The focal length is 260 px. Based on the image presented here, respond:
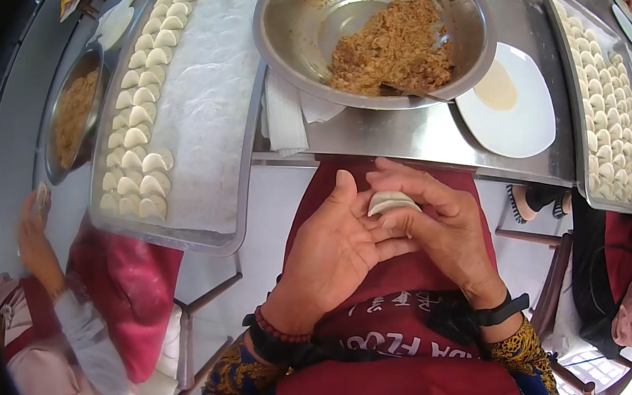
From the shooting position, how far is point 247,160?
10.77 inches

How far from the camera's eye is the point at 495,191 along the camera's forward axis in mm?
845

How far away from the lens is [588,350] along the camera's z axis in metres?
0.304

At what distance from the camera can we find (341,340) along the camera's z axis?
0.271 meters

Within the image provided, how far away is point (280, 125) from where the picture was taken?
29.2 centimetres

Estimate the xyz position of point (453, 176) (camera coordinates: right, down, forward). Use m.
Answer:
(0.229, -0.038, 0.385)

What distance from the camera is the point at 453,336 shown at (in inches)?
8.93

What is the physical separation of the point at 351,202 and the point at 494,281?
16.6cm

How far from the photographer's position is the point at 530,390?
0.139 meters

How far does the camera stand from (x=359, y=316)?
0.287 metres

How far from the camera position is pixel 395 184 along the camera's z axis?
21.1 cm

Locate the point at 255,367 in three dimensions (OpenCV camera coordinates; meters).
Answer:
(-0.073, 0.178, 0.225)

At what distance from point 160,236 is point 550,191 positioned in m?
1.007

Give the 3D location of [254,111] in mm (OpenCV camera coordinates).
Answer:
(-72, -96, 275)

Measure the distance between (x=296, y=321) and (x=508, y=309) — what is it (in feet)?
0.720
